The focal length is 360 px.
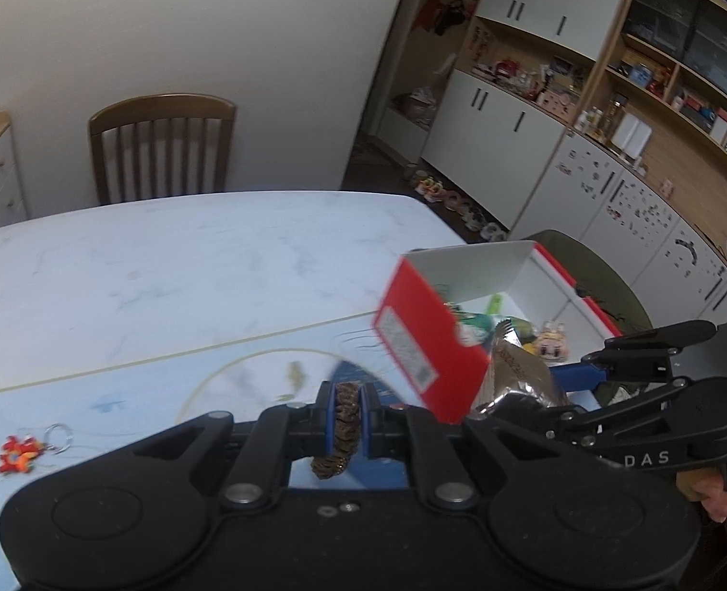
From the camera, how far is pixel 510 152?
2022mm

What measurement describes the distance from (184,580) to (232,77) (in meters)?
1.241

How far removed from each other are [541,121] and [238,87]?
171.8cm

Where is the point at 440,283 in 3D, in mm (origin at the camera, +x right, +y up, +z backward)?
(97, 16, -448)

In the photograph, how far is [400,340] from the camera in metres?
0.392

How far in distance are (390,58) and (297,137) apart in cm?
205.7

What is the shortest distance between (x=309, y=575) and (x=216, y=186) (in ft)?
3.924

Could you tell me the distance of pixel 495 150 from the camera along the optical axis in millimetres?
2106

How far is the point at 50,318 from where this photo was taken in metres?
0.292

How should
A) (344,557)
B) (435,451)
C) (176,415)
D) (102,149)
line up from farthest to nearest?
1. (102,149)
2. (176,415)
3. (435,451)
4. (344,557)

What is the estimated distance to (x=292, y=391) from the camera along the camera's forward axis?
34.1 cm

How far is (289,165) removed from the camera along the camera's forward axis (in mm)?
1320

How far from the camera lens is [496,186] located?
217.8 cm

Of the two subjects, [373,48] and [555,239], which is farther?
[373,48]

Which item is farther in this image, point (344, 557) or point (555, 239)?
point (555, 239)

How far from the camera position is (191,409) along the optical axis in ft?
0.956

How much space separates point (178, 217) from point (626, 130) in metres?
2.319

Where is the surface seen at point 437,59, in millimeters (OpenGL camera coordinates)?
(631, 1960, -2460)

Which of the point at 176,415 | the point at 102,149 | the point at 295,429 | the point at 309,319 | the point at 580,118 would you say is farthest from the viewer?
the point at 580,118

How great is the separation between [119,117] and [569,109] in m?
2.275

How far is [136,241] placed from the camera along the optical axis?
41.7 cm

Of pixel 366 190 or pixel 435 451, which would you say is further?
pixel 366 190

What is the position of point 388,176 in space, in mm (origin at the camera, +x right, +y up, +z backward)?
(195, 913, -2657)
